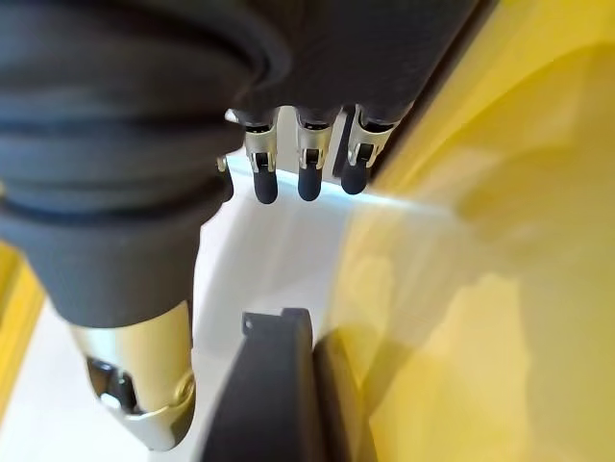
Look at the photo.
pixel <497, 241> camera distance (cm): 18
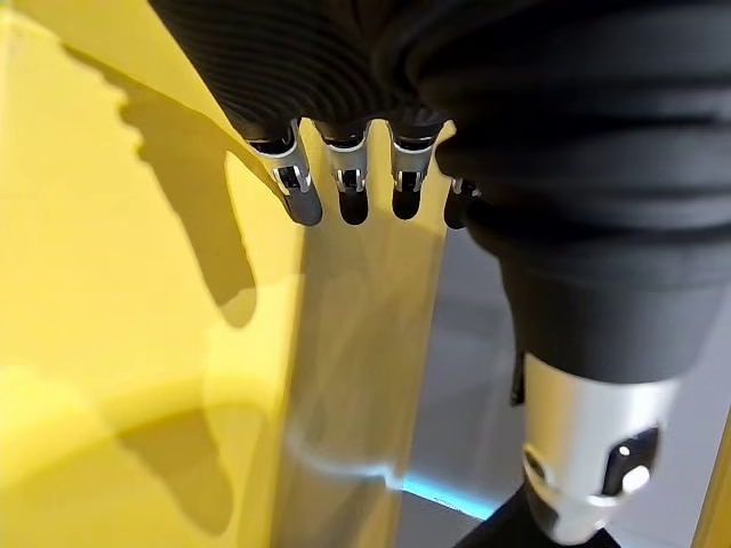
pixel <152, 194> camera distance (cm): 12
